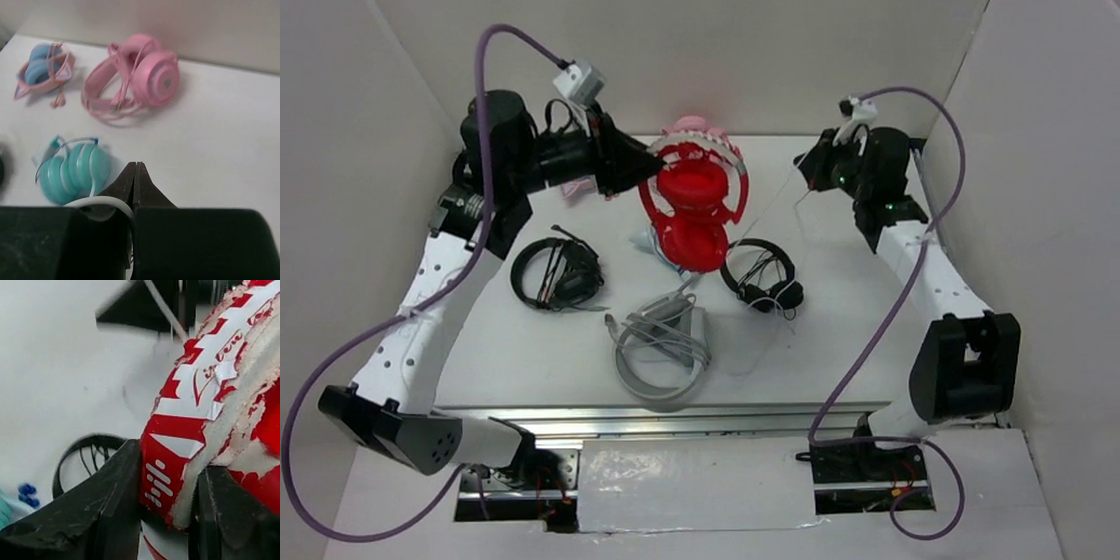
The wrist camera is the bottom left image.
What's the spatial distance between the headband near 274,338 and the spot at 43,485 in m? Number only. 0.540
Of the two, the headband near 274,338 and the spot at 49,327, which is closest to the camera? headband near 274,338
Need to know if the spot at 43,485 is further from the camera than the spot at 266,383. yes
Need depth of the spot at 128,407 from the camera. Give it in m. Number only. 0.713
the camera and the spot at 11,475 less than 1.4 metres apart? yes
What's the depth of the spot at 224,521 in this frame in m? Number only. 0.080
